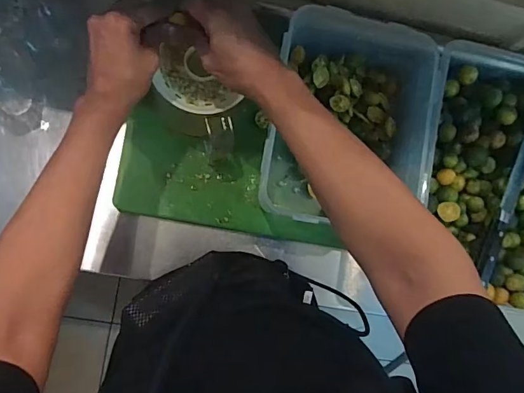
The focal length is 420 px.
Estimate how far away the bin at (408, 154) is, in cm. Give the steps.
Opposite edges: (325, 7), (325, 223)
Actual size: about 31.0 cm
Size in the image = 223 - 7 = 216 px
Depth = focal length * actual size / size in the image = 420 * 31.0 / 216 = 60.3 cm
